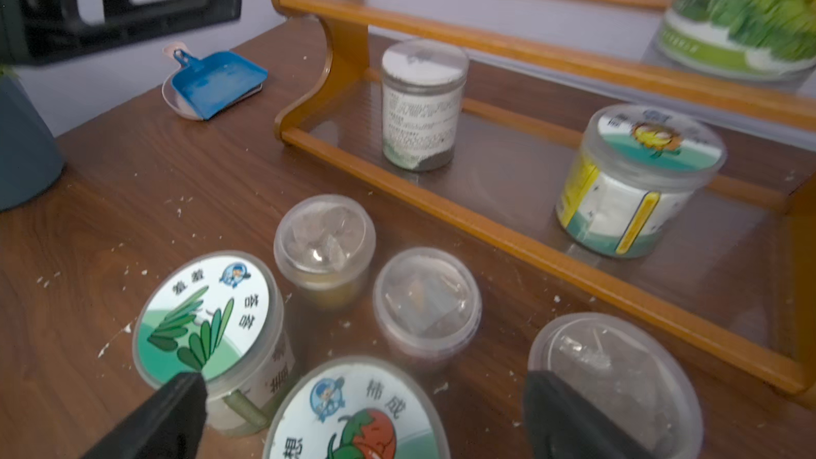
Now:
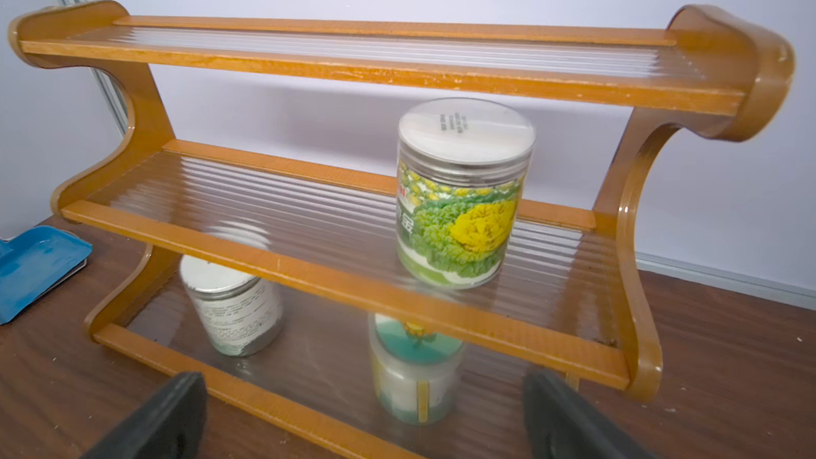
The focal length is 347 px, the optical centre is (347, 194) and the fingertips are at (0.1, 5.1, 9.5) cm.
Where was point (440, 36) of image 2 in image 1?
out of view
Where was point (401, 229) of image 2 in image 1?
[691, 1]
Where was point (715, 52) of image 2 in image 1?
out of view
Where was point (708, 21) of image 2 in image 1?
out of view
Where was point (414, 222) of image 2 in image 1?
out of view
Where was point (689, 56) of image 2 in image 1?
out of view
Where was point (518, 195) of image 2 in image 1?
out of view
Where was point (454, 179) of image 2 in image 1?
out of view
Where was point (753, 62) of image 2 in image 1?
out of view
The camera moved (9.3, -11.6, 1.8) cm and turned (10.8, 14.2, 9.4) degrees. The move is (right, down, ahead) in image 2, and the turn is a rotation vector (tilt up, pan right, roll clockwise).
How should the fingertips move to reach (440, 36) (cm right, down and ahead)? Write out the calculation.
In image 1: out of view, so can't triangulate
Depth ≈ 23.9 cm
Right of the camera ≈ 6.4 cm
Down from the camera ≈ -10.2 cm
Offset = (right, down, depth) - fingertips = (6.4, -10.2, 23.9) - (0.1, 5.1, 9.5) = (6.3, -15.3, 14.4) cm
Between the fingers? no
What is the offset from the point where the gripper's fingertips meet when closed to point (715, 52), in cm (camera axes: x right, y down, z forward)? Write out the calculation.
In image 1: out of view, so can't triangulate
Depth ≈ 16.7 cm
Right of the camera ≈ 17.7 cm
Down from the camera ≈ -6.4 cm
Offset = (right, down, depth) - fingertips = (17.7, -6.4, 16.7) - (0.1, 5.1, 9.5) = (17.6, -11.5, 7.2) cm
Between the fingers? no
